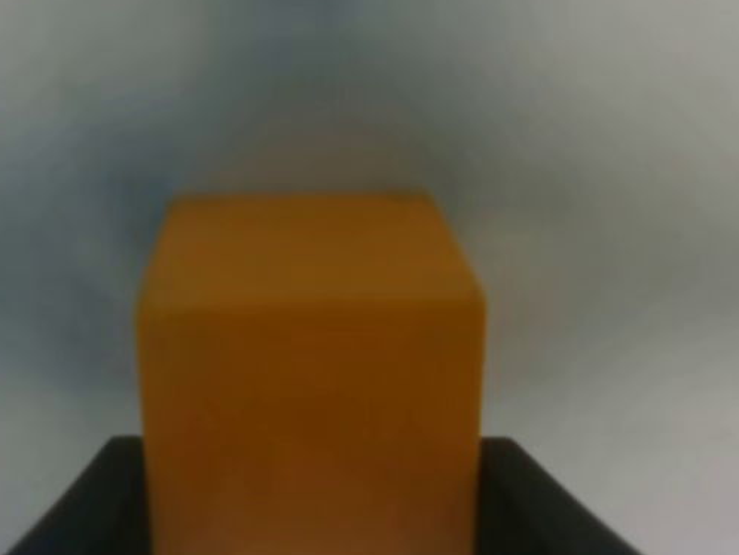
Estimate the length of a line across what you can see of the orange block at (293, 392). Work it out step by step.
Physical size: about 4.0 cm
Edges: (140, 394), (481, 391)
Size in the image = sqrt((481 - 140)^2 + (394 - 391)^2) = 341 px
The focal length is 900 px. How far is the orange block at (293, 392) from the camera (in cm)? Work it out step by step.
Distance from the camera = focal length * physical size / size in the image = 900 * 4.0 / 341 = 10.6 cm
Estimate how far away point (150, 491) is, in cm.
10.8
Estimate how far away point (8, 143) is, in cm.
13.9
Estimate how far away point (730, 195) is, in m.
0.14
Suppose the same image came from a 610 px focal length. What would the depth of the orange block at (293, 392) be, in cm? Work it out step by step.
Distance from the camera = focal length * physical size / size in the image = 610 * 4.0 / 341 = 7.2 cm
